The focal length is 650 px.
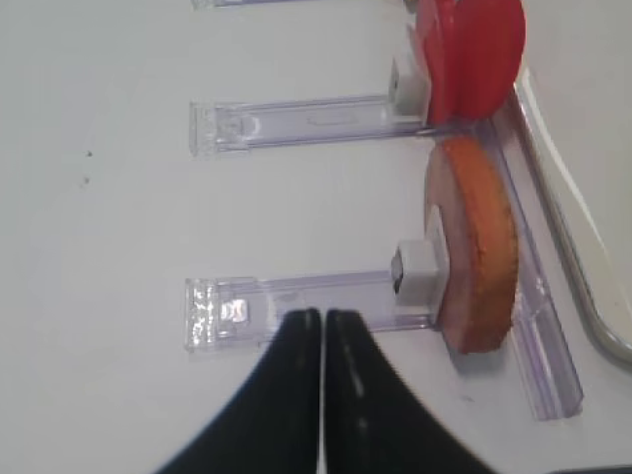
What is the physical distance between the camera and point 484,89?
35.3 cm

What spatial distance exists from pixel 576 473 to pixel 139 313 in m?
0.221

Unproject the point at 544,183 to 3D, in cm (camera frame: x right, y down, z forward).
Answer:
(13.1, -3.1, 37.2)

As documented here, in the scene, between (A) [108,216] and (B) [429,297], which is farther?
(A) [108,216]

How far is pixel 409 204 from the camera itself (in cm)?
37.5

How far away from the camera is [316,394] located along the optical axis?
0.100 m

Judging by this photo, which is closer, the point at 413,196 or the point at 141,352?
the point at 141,352

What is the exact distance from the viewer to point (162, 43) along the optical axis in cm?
44.8

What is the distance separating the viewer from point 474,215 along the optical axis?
0.258m

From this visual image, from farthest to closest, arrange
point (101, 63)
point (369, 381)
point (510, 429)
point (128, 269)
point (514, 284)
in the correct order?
point (101, 63), point (128, 269), point (510, 429), point (514, 284), point (369, 381)

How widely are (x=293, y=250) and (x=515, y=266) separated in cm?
13.8

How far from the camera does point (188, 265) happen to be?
35.6 cm

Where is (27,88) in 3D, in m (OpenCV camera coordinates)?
(-0.191, -0.098, 0.428)

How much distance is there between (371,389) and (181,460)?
27mm

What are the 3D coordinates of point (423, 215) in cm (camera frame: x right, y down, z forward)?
(6.1, -1.3, 37.1)

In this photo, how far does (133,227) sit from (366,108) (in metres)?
0.161

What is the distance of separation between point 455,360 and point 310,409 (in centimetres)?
24.9

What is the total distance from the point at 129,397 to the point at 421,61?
9.33 inches

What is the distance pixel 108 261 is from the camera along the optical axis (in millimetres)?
359

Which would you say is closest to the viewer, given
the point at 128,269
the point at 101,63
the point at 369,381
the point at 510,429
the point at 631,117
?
the point at 369,381

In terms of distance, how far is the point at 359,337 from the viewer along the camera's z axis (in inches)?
4.13

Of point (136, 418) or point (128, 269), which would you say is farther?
point (128, 269)

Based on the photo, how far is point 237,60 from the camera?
43.8 cm
